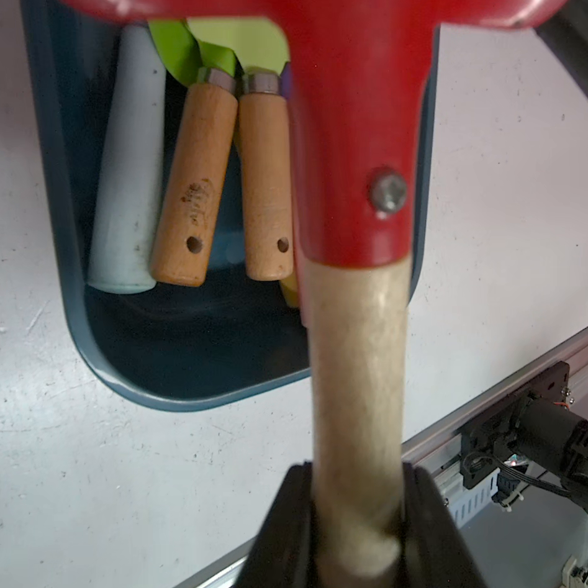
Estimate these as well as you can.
Query: If you stood in front of the camera looking at it, would the wooden handle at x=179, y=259 be on your right?
A. no
B. yes
Result: B
Query: In normalised coordinates running from -1 at the right edge to +1 at the left edge, is the wooden handle's horizontal coordinate negative or positive?
A. negative
B. positive
Result: B
